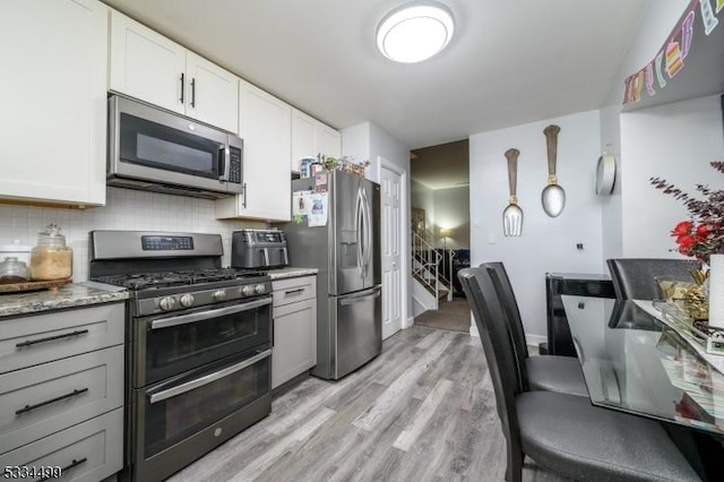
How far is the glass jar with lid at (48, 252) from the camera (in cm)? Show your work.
Edge pixels: (51, 223), (51, 280)
Physical size ≈ 27.9 cm
Size in pixels = 280 − 223 = 57 px
Focal length ≈ 290 px
Distance = focal length × physical size ÷ size in pixels = 290 × 27.9 ÷ 57 = 141.9 cm
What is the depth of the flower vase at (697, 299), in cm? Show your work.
Edge pixels: (696, 270), (695, 322)
Physical size ≈ 19.2 cm
Size in pixels = √((696 − 695)² + (322 − 270)²) = 52 px
Distance = focal length × physical size ÷ size in pixels = 290 × 19.2 ÷ 52 = 107.1 cm
